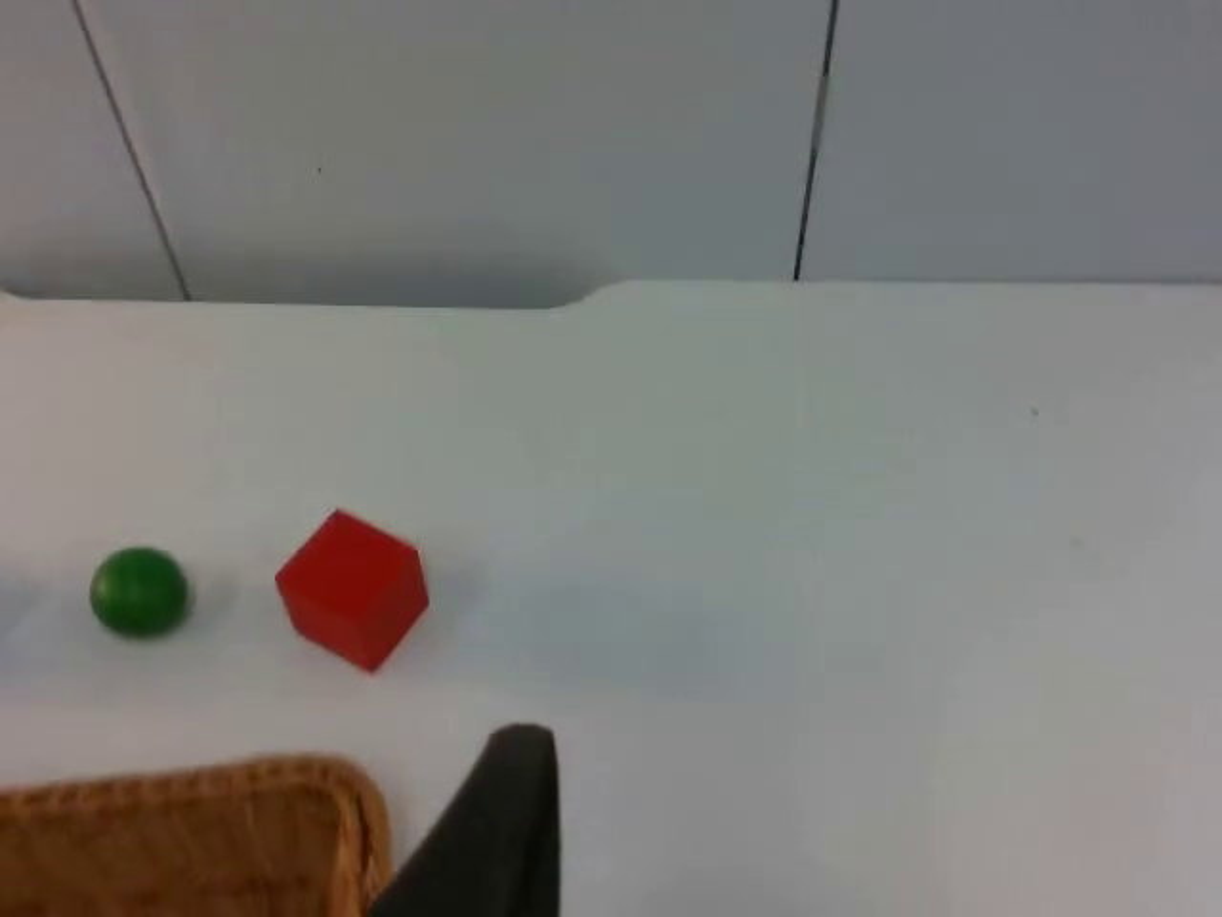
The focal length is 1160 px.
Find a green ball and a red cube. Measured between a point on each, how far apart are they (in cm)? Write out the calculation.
Green ball: pixel (138, 591), depth ≈ 54.7 cm
Red cube: pixel (354, 593), depth ≈ 52.9 cm
Gap across the image ≈ 10.4 cm
Depth gap = 54.7 - 52.9 = 1.8 cm
Total distance = √(gap across the image² + depth gap²) = √(10.4² + 1.8²) = 10.6 cm
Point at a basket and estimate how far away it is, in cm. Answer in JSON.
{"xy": [270, 835], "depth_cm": 46.5}
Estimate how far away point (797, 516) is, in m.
0.611
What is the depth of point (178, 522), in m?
0.616
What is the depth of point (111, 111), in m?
0.653
